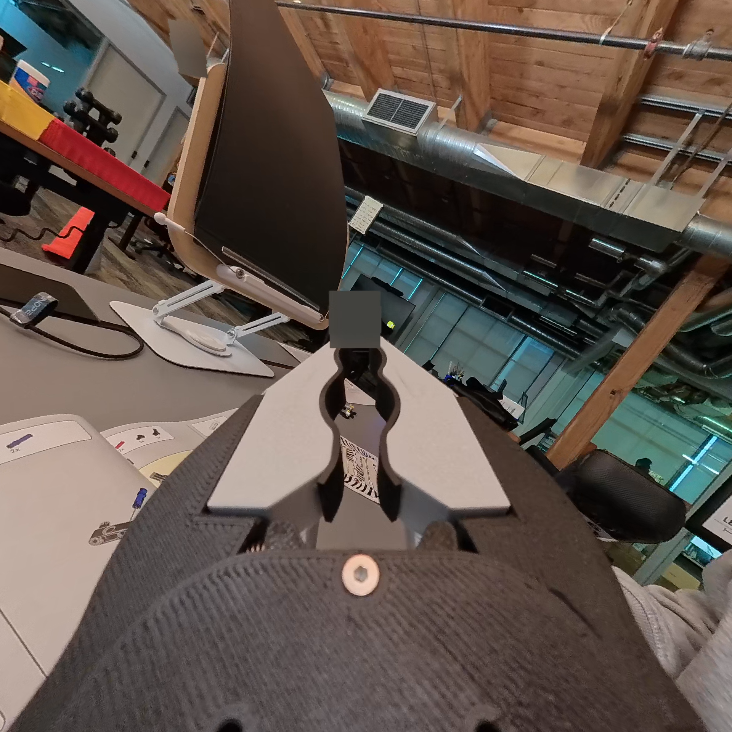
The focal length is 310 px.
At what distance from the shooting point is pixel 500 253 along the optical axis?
482.3cm

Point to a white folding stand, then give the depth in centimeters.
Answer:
(190,340), 46.4 centimeters

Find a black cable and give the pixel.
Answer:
(77, 348)

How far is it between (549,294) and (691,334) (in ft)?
5.831

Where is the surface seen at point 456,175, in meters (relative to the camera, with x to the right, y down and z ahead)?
(0.899, -1.887, 3.037)

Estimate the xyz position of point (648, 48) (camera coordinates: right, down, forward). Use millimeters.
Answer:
(1442, -1619, 1569)

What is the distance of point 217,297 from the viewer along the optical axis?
4658 mm

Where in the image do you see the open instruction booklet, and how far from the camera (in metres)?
(51, 495), 0.141 metres

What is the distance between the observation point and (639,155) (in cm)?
269.7

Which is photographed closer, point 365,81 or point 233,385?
point 233,385

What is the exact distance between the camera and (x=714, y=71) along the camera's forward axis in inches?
77.30

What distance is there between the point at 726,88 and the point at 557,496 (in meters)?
3.527

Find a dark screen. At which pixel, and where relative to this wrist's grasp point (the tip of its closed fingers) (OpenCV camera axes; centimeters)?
(269, 158), offset (-12.6, -25.7, 24.8)

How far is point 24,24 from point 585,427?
8.972m

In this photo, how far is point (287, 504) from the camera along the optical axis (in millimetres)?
65

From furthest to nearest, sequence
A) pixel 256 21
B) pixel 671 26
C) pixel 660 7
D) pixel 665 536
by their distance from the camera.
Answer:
pixel 671 26 → pixel 660 7 → pixel 256 21 → pixel 665 536

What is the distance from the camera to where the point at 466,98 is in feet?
9.297

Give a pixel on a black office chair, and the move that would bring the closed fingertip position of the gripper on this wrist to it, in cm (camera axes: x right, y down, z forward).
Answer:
(630, 503), offset (12.4, 7.9, -0.9)

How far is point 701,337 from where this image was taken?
10.332 ft

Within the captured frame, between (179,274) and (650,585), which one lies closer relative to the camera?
(650,585)

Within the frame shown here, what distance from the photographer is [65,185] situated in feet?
3.974

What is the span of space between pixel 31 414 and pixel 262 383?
311mm

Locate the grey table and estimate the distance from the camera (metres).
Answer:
(99, 388), 0.265 metres
